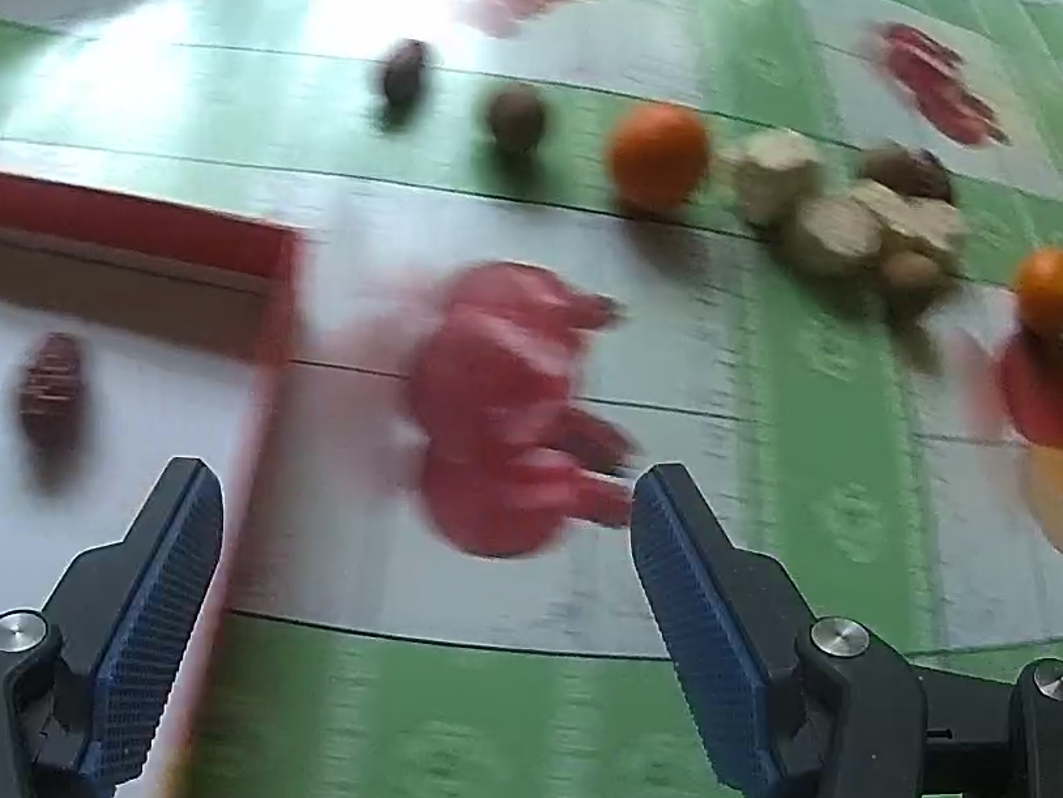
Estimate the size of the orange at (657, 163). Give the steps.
True span: about 3.4 cm
Edges: (657, 103), (657, 213)
Span in the image = 213 - 103 = 110 px
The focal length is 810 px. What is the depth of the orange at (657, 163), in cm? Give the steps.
Distance from the camera = focal length * true span / span in the image = 810 * 3.4 / 110 = 25.0 cm
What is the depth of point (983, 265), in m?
0.260
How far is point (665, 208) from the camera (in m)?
0.246
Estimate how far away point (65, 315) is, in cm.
20.8
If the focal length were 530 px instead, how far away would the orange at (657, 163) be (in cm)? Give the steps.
Distance from the camera = focal length * true span / span in the image = 530 * 3.4 / 110 = 16.4 cm
